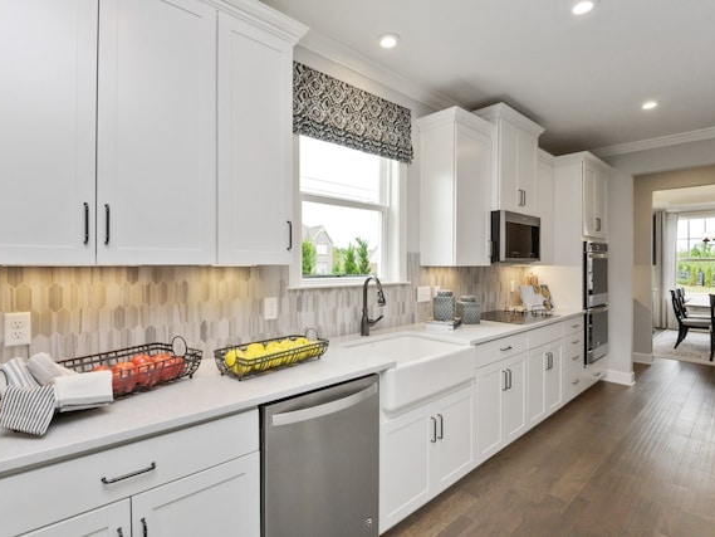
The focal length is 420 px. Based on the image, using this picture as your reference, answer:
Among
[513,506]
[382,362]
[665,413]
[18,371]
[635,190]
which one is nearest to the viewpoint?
[18,371]

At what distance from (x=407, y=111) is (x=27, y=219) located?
8.22 feet

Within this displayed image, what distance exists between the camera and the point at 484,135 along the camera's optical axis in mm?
3245

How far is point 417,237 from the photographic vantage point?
316 cm

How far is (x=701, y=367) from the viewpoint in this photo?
17.6 feet

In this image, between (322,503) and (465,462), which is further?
(465,462)

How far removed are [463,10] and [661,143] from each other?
11.6 ft

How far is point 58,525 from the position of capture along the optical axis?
1.04 m

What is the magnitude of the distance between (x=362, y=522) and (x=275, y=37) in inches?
85.4

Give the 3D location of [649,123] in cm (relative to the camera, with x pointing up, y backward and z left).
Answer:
(138, -401, -277)

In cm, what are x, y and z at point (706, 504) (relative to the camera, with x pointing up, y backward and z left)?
(-130, -234, -193)

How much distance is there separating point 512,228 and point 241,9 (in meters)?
2.54

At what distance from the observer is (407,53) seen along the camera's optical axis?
8.63ft

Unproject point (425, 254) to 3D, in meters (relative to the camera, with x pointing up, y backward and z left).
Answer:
(0.10, -3.15, -0.51)

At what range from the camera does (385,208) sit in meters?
2.99

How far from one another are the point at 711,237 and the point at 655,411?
629cm

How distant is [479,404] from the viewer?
8.46 ft

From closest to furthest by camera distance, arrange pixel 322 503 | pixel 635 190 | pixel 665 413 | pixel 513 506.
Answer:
pixel 322 503 < pixel 513 506 < pixel 665 413 < pixel 635 190

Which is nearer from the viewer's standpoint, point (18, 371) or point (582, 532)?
point (18, 371)

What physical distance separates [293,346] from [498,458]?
182 centimetres

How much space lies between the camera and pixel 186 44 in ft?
5.18

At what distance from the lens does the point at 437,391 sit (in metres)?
2.18
